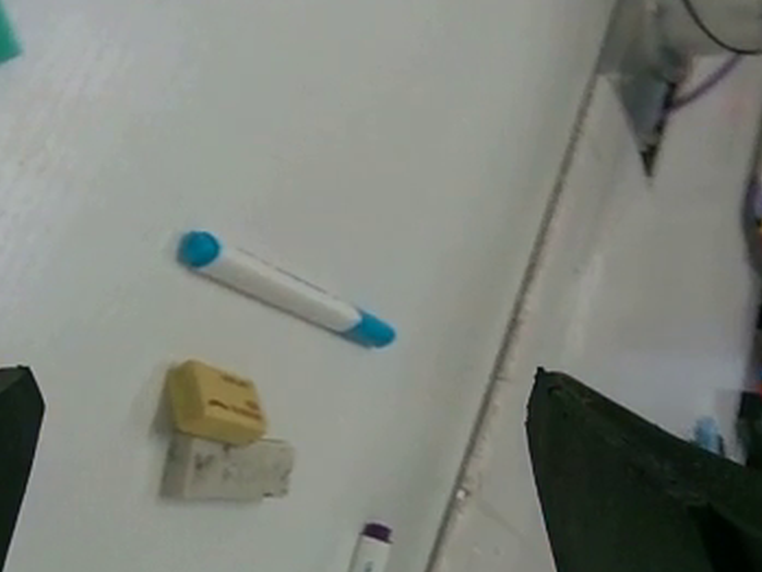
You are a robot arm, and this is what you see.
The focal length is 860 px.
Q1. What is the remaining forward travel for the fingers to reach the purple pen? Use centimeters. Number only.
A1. 7.0

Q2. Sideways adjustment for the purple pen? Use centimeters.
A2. right 3.3

